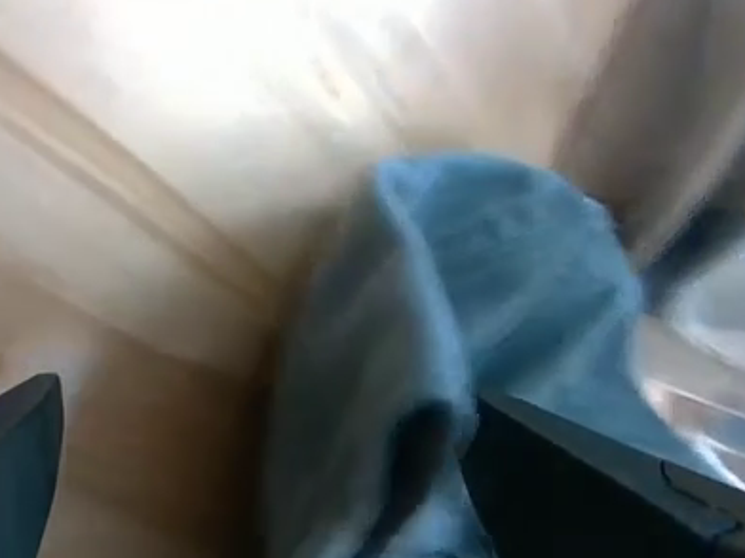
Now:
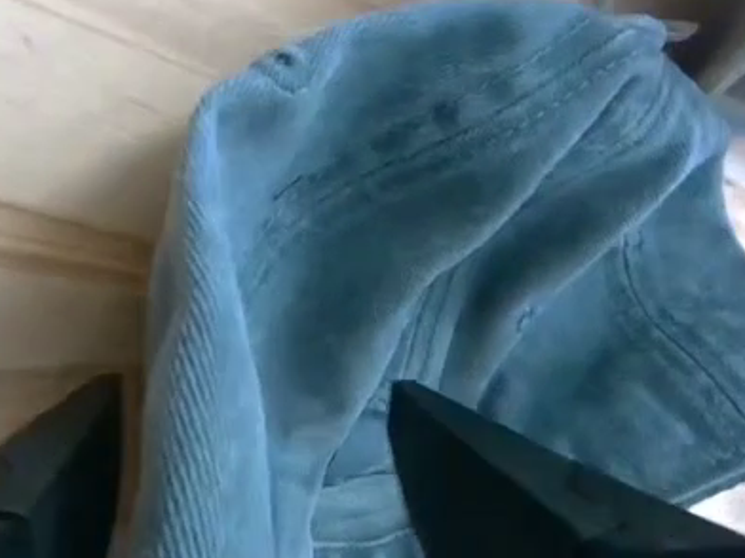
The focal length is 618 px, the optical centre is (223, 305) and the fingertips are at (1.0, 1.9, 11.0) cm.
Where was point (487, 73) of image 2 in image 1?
[515, 205]
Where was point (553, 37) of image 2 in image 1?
[552, 194]
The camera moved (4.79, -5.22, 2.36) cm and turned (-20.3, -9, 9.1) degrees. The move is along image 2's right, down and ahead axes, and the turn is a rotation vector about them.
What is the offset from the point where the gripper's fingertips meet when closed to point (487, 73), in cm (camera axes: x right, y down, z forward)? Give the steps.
Same point in image 1: (515, 205)
Lens distortion: small
With the camera's turn undone = (515, 205) rotated by (20.3, 9, -9.1) degrees = (660, -139)
Disparity in y = -139 - 73 = -212 px
Pixels from centre = -139 - 305 = -444 px
Depth = (focal length × move down - pixels from centre × move ahead) / disparity = (618 × (-5.22) - (-444) × 2.36) / (-212) = (-3225.96 - (-1047.84)) / (-212) = -2178.12 / (-212) = 10.3 cm
Right of the camera = (x - centre x) × depth / focal length = (487 - 223) × 10.3 / 618 = 4.4 cm
Down from the camera = (y - centre y) × depth / focal length = (73 - 305) × 10.3 / 618 = -3.9 cm
From the fingertips = (right, down, depth) - fingertips = (4.4, -3.9, 10.3) - (1.0, 1.9, 11.0) = (3.4, -5.8, -0.7) cm
Would closing now pinch that exact spot? no
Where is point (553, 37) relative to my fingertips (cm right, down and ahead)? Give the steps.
Same point in image 1: (552, 194)
Lens distortion: small
With the camera's turn undone = (552, 194) rotated by (20.3, 9, -9.1) degrees = (713, -168)
Disparity in y = -168 - 37 = -205 px
Pixels from centre = -168 - 305 = -473 px
Depth = (focal length × move down - pixels from centre × move ahead) / disparity = (618 × (-5.22) - (-473) × 2.36) / (-205) = (-3225.96 - (-1116.28)) / (-205) = -2109.68 / (-205) = 10.3 cm
Right of the camera = (x - centre x) × depth / focal length = (553 - 223) × 10.3 / 618 = 5.5 cm
Down from the camera = (y - centre y) × depth / focal length = (37 - 305) × 10.3 / 618 = -4.5 cm
From the fingertips = (right, down, depth) - fingertips = (5.5, -4.5, 10.3) - (1.0, 1.9, 11.0) = (4.5, -6.4, -0.7) cm
Would closing now pinch that exact spot? no
